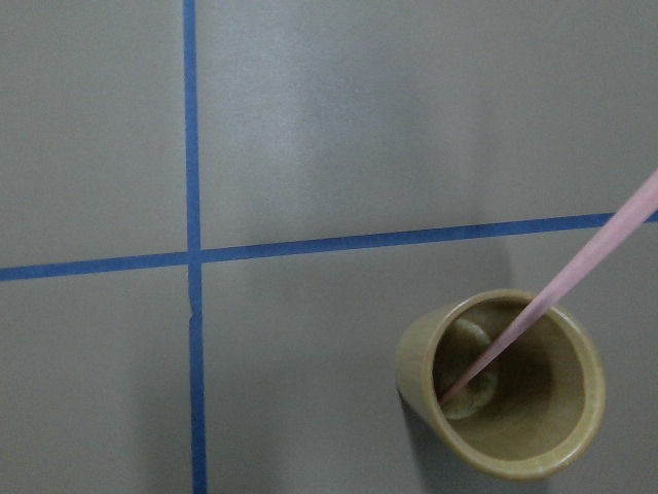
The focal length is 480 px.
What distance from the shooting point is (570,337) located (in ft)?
0.75

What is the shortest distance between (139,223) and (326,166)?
0.15 metres

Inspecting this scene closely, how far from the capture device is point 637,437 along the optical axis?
33.5 cm

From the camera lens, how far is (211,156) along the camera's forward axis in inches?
14.80

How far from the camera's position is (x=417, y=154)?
374mm

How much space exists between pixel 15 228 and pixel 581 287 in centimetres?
43.4

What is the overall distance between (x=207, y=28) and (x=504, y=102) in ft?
0.82

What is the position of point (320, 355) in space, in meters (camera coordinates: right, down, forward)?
(-0.007, 0.081, 0.349)

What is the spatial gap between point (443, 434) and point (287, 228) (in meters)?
0.20

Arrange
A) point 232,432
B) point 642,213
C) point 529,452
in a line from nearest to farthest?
point 642,213
point 529,452
point 232,432

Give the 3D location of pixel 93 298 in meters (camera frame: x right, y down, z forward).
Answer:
(-0.179, 0.040, 0.358)

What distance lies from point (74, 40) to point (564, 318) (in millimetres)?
420

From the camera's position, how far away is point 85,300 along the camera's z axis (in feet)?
1.18

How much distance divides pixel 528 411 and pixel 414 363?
0.08m

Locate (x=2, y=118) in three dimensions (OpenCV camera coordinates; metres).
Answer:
(-0.266, -0.103, 0.384)

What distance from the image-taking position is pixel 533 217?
1.193 ft

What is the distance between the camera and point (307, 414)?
0.34 meters

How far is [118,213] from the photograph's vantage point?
369 mm

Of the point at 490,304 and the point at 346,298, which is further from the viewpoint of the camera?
the point at 346,298

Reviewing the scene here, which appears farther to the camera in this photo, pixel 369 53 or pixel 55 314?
pixel 369 53

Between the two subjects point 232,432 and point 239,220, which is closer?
point 232,432

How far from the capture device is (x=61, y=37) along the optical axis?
0.40 meters

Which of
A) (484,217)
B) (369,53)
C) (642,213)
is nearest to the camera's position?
(642,213)
